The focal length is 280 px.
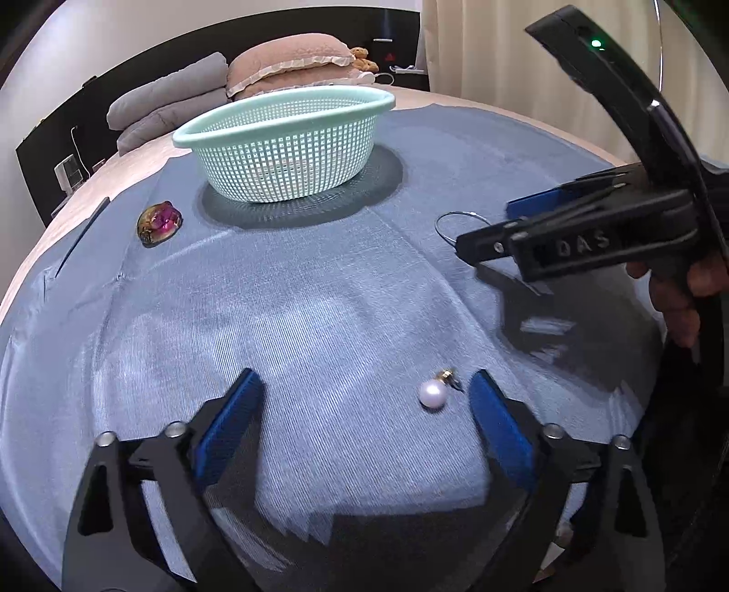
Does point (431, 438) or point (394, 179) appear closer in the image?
point (431, 438)

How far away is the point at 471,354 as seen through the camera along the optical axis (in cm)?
11.6

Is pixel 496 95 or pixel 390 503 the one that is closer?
pixel 390 503

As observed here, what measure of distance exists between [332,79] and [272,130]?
4.472 ft

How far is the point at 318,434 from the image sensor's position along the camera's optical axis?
9.6 cm

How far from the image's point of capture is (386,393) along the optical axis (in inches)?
4.21

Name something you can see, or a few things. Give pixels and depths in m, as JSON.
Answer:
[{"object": "blue cloth", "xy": [319, 296], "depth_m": 0.143}, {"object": "green basket", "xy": [283, 150], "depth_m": 0.168}]

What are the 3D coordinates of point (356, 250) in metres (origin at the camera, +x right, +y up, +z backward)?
(-0.005, 0.028, -0.168)

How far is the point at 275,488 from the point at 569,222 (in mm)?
141

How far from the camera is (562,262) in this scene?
83mm

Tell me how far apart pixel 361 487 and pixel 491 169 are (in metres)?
0.296

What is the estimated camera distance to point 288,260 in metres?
0.165

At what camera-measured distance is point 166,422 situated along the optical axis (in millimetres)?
94

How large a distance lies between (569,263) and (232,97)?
148.4 centimetres

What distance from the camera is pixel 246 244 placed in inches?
7.08

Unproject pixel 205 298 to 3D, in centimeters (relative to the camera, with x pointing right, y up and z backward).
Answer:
(-9.3, -0.1, -14.6)

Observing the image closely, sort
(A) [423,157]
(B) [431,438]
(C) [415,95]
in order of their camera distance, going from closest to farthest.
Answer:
1. (B) [431,438]
2. (A) [423,157]
3. (C) [415,95]

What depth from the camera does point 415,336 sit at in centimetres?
12.5
